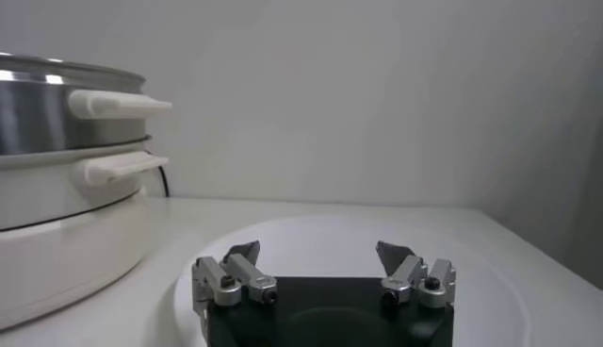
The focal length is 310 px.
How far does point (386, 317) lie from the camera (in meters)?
0.134

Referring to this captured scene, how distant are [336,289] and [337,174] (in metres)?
0.455

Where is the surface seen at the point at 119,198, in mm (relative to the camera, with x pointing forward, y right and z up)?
(321, -195, -25)

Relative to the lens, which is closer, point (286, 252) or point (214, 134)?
point (286, 252)

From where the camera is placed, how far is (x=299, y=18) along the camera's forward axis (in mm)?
542

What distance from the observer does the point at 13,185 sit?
23.9 cm

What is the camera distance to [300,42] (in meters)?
0.552

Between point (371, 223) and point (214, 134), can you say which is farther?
point (214, 134)

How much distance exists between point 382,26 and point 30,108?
1.646 ft

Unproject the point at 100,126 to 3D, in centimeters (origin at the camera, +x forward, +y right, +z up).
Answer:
(28.5, -19.1, 4.5)

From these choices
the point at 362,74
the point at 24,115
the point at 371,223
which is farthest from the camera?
the point at 362,74

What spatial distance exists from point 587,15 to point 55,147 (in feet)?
2.486

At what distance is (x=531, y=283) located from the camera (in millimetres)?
336

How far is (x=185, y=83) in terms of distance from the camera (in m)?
0.590

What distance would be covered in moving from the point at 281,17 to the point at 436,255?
0.460 meters

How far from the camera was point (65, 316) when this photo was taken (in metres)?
0.273

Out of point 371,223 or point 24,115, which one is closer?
point 24,115

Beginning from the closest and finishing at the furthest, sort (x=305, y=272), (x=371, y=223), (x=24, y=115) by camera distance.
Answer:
(x=24, y=115)
(x=305, y=272)
(x=371, y=223)

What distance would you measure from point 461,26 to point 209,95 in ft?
1.529

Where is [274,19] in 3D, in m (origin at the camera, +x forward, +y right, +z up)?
(0.547, -0.054, 0.276)

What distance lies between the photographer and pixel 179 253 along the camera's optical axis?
39.8 cm

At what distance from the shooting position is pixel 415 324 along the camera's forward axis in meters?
0.129

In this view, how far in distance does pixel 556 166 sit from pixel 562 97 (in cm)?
12.5
